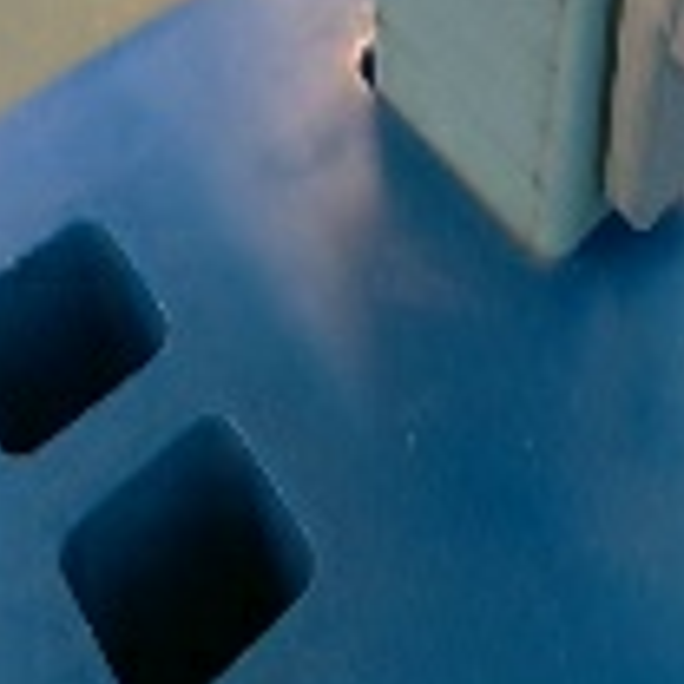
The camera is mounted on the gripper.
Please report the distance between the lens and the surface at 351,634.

117 mm.

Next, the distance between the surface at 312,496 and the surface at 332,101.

51 mm.

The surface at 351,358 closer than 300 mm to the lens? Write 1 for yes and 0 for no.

1

